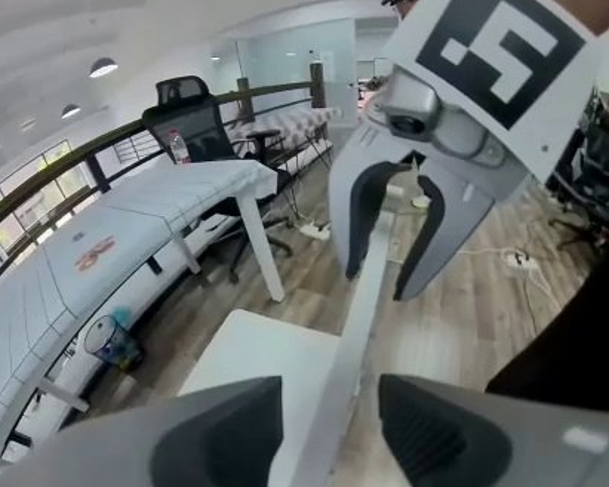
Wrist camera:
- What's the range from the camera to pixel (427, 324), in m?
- 0.928 m
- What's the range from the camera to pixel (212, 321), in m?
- 1.154 m
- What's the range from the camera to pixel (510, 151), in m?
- 0.084 m
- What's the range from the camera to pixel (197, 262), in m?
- 1.580 m
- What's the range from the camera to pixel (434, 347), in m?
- 0.837 m
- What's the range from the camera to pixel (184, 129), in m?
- 1.195 m
